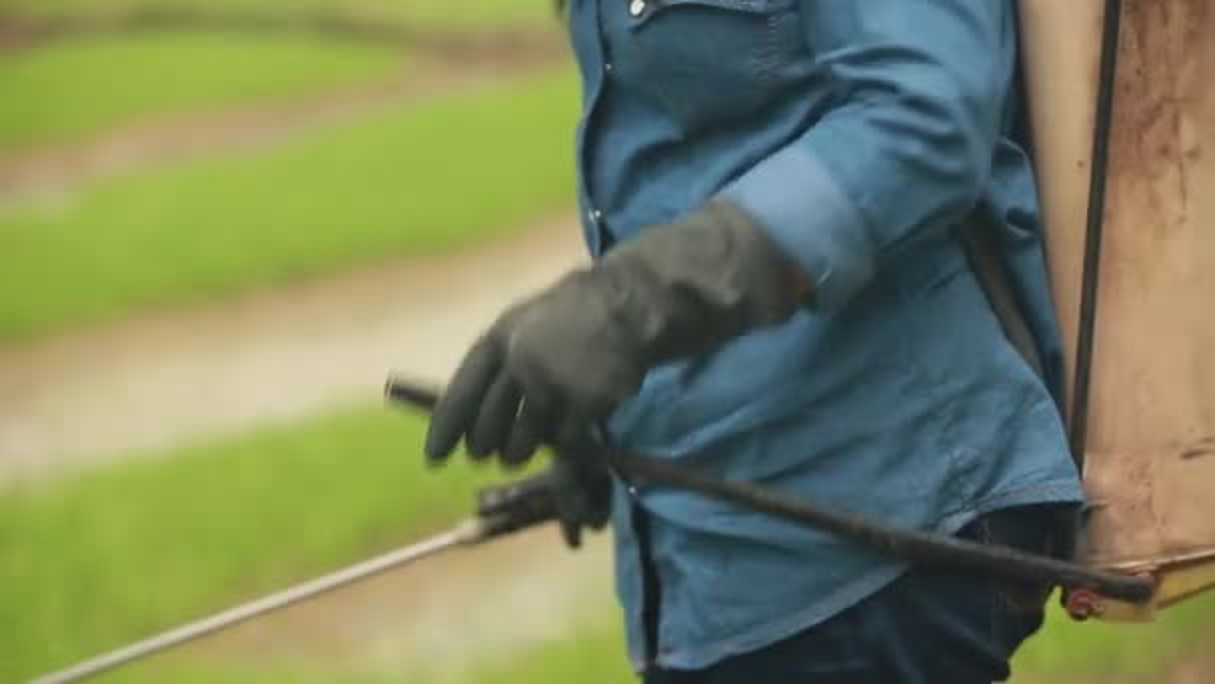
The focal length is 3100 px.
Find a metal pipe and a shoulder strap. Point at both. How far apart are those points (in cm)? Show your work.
Metal pipe: at (840, 523), depth ~ 210.2 cm
Shoulder strap: at (1000, 291), depth ~ 214.9 cm
Offset in the image plane ~ 19.5 cm
Depth offset = 214.9 - 210.2 = 4.7 cm
Straight-line distance = sqrt(offset in the image plane**2 + depth offset**2) = sqrt(19.5**2 + 4.7**2) = 20.1 cm
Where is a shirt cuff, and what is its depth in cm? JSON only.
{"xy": [810, 223], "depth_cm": 197.7}
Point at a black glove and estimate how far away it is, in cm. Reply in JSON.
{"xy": [614, 335], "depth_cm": 197.7}
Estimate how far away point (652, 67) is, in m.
2.090
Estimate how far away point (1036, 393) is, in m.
2.137
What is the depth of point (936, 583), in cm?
215.3
